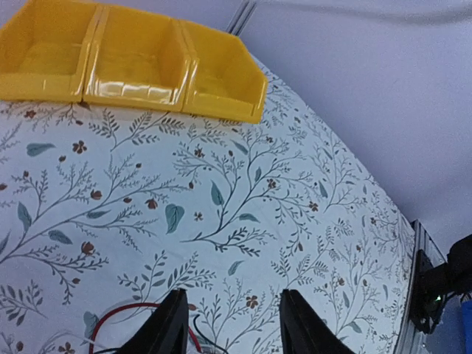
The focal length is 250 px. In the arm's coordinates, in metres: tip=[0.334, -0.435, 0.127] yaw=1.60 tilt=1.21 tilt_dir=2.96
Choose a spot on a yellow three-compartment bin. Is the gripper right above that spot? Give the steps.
Yellow three-compartment bin: pixel (71, 51)
Spot straight below the gripper: (163, 323)
Error right in the picture ≈ -0.218 m
Error up in the picture ≈ 0.312 m
Picture right, in the arm's axes = (cos(yaw), sin(yaw)) = (cos(1.60), sin(1.60)) = (-0.029, 1.000)
Picture up, in the arm's axes = (-sin(yaw), cos(yaw)) = (-1.000, -0.029)
Move = error right × picture right + error up × picture up = -0.218 × (-0.029, 1.000) + 0.312 × (-1.000, -0.029) = (-0.306, -0.227) m
Target = tip + move = (0.334, -0.435) + (-0.306, -0.227) = (0.028, -0.662) m
Length of the move = √((-0.306)² + (-0.227)²) = 0.381 m
Lined up (within 0.02 m)? 0.381 ≥ 0.02, so no
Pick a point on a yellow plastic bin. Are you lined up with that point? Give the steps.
Yellow plastic bin: pixel (46, 38)
Spot straight below the gripper: (163, 323)
Error right in the picture ≈ -0.271 m
Error up in the picture ≈ 0.318 m
Picture right, in the arm's axes = (cos(yaw), sin(yaw)) = (cos(1.60), sin(1.60)) = (-0.029, 1.000)
Picture up, in the arm's axes = (-sin(yaw), cos(yaw)) = (-1.000, -0.029)
Move = error right × picture right + error up × picture up = -0.271 × (-0.029, 1.000) + 0.318 × (-1.000, -0.029) = (-0.310, -0.280) m
Target = tip + move = (0.334, -0.435) + (-0.310, -0.280) = (0.024, -0.715) m
Length of the move = √((-0.310)² + (-0.280)²) = 0.418 m
Lined up (within 0.02 m)? 0.418 ≥ 0.02, so no
